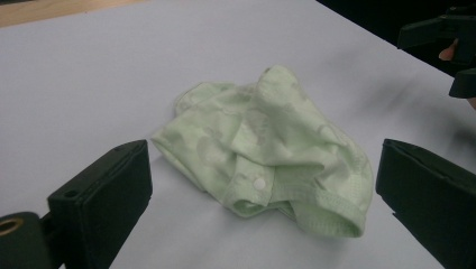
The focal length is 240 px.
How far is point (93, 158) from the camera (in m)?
0.203
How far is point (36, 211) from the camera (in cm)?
17.2
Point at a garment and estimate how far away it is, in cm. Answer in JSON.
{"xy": [269, 151], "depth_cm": 18.7}
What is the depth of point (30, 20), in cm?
33.0
